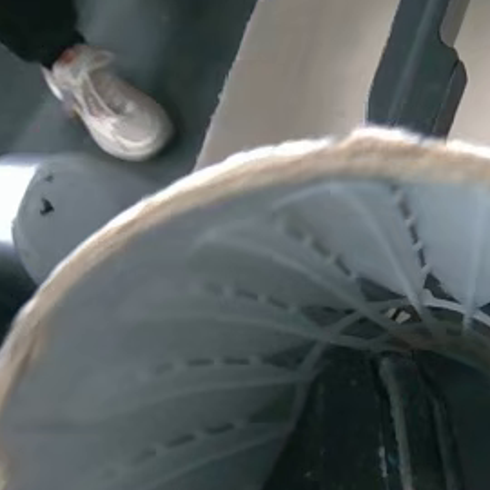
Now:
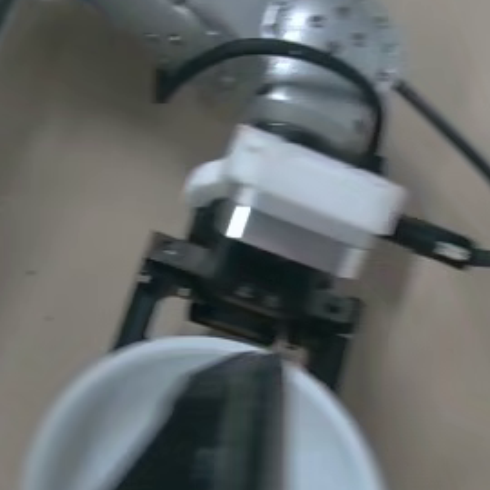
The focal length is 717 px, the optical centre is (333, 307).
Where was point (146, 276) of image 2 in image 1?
moved
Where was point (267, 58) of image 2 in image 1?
moved
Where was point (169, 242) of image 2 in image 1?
moved
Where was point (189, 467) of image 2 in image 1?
on the gripper
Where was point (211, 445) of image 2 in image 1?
on the gripper
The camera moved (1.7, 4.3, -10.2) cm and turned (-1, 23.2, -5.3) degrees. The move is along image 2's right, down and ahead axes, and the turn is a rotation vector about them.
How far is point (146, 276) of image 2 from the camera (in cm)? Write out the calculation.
Match in image 1: it moved, so can't triangulate
Depth by eye ~ 22.7 cm
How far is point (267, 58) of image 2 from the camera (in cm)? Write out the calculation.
Match in image 1: it moved, so can't triangulate
Depth by eye ~ 24.3 cm
